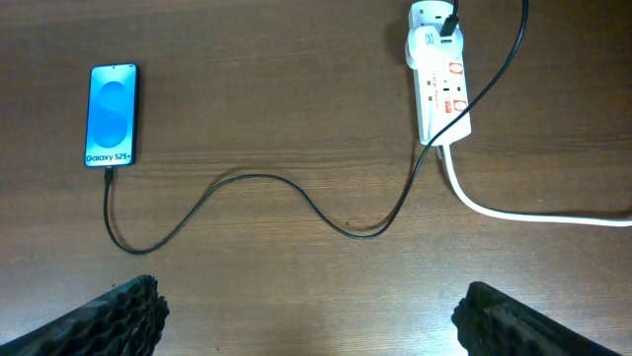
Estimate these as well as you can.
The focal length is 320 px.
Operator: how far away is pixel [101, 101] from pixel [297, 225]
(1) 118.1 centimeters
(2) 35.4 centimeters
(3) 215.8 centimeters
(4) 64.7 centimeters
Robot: 2
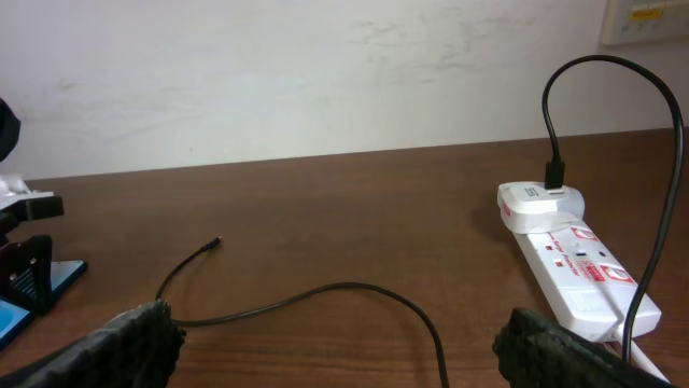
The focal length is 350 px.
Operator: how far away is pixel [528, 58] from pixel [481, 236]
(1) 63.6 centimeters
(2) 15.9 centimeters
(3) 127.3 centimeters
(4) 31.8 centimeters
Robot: 4
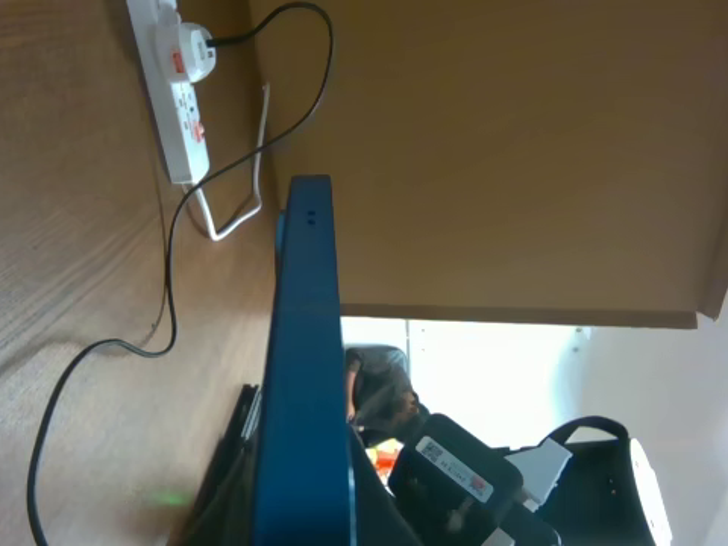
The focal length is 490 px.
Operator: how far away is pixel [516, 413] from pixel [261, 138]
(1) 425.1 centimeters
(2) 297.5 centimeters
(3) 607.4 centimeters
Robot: 2
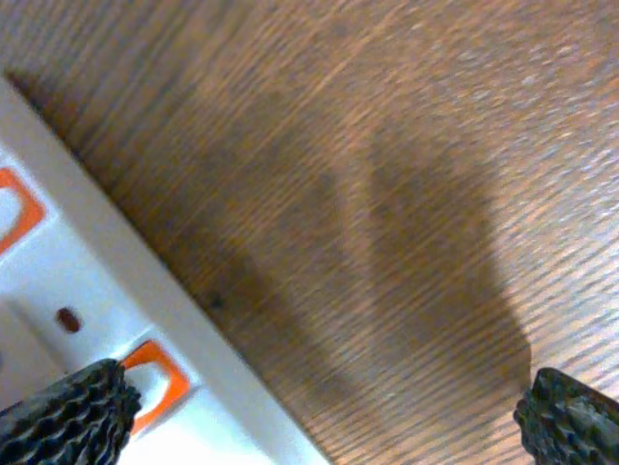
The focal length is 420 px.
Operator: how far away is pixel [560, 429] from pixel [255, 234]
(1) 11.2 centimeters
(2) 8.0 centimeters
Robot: 2
